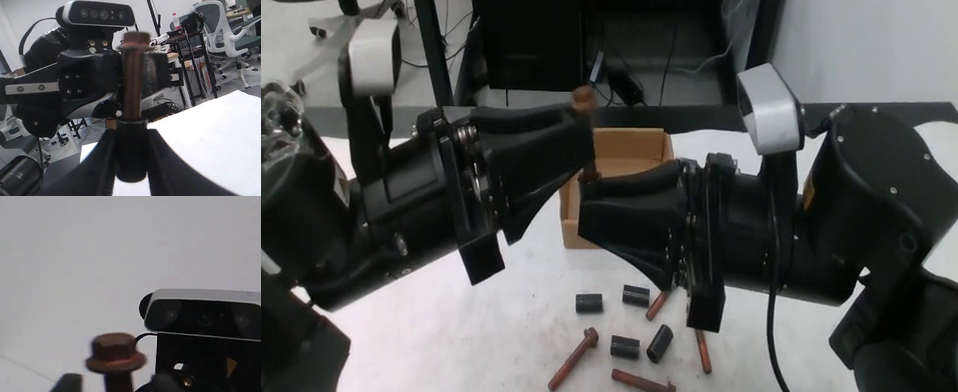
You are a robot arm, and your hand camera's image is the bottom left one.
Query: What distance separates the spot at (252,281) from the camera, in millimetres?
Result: 631 mm
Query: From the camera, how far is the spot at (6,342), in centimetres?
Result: 81.7 cm
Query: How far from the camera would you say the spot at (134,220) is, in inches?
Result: 26.2 in
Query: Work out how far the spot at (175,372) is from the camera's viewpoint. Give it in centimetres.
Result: 21.1 cm
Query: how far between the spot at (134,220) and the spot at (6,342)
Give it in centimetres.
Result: 40.3 cm
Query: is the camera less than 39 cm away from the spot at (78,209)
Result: no
